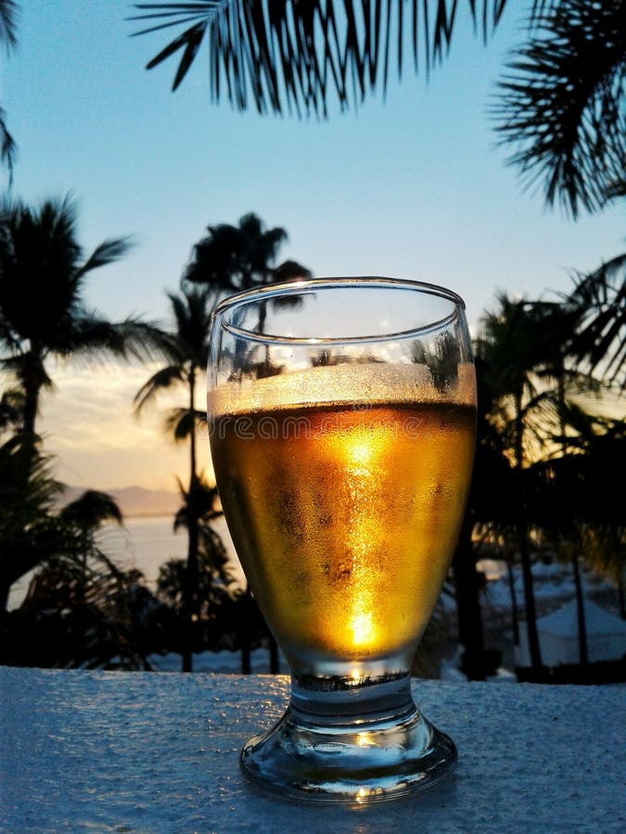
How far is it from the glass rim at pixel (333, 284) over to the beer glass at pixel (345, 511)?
7 cm
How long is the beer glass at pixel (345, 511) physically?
15 cm
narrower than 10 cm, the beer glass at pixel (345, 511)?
yes
